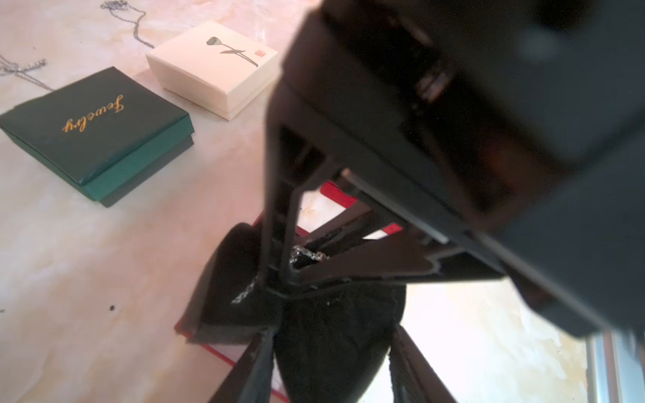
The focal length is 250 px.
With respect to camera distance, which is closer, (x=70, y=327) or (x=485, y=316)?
(x=70, y=327)

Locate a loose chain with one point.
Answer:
[10, 65]

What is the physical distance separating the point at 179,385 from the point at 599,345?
1.002ft

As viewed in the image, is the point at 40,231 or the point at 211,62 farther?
the point at 211,62

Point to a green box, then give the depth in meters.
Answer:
(92, 125), 0.185 meters

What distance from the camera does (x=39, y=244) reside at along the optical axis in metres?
0.175

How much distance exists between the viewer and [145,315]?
0.164 meters

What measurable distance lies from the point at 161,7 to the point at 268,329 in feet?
1.419

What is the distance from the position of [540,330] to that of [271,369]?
220 millimetres

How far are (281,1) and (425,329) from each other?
483 millimetres

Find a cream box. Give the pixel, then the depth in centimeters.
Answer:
(215, 66), 24.1 centimeters

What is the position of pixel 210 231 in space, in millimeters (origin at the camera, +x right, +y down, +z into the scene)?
(-84, 20, 197)

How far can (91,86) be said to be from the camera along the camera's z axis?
204mm

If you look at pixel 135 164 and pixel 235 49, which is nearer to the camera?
pixel 135 164

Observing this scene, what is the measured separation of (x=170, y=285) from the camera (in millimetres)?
174

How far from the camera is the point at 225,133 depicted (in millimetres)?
248

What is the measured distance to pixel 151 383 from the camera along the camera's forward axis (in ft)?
0.487

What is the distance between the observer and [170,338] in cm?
16.0

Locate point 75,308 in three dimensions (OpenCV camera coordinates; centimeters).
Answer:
(-14.6, 5.9, 16.0)

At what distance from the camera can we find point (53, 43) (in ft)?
0.898
